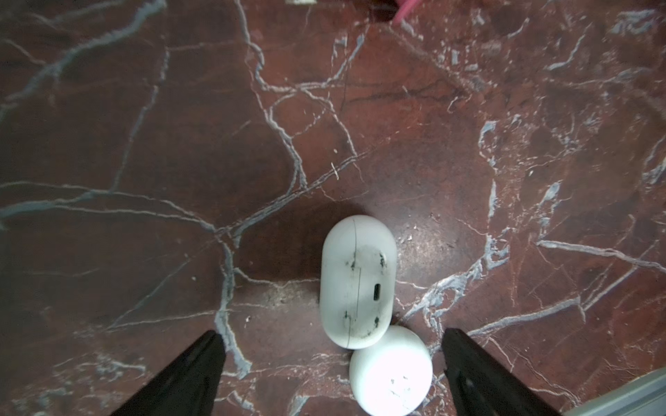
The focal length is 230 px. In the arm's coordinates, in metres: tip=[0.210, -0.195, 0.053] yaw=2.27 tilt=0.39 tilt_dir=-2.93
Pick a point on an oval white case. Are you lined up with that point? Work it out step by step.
Oval white case: pixel (356, 281)
Going straight down, the gripper lands at: (324, 307)
Offset right in the image ≈ 0.015 m
Offset up in the image ≈ 0.013 m
Image right, in the arm's axes = (cos(yaw), sin(yaw)) = (cos(2.27), sin(2.27)) = (-0.644, 0.765)
Image up, in the arm's axes = (-sin(yaw), cos(yaw)) = (-0.765, -0.644)
Move = offset right · image right + offset up · image up = 0.015 · (-0.644, 0.765) + 0.013 · (-0.765, -0.644) = (-0.020, 0.003) m
Target = tip + move = (0.210, -0.195) + (-0.020, 0.003) = (0.190, -0.192) m
Distance to move = √((-0.020)² + 0.003²) = 0.02022 m
Lined up (within 0.02 m)? 0.02022 ≥ 0.02, so no
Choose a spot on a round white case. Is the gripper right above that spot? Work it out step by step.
Round white case: pixel (391, 370)
Going straight down, the gripper lands at: (324, 307)
Offset right in the image ≈ 0.037 m
Offset up in the image ≈ -0.037 m
Image right, in the arm's axes = (cos(yaw), sin(yaw)) = (cos(2.27), sin(2.27)) = (-0.644, 0.765)
Image up, in the arm's axes = (-sin(yaw), cos(yaw)) = (-0.765, -0.644)
Move = offset right · image right + offset up · image up = 0.037 · (-0.644, 0.765) + (-0.037) · (-0.765, -0.644) = (0.004, 0.052) m
Target = tip + move = (0.210, -0.195) + (0.004, 0.052) = (0.214, -0.143) m
Distance to move = √(0.004² + 0.052²) = 0.052 m
Lined up (within 0.02 m)? 0.052 ≥ 0.02, so no
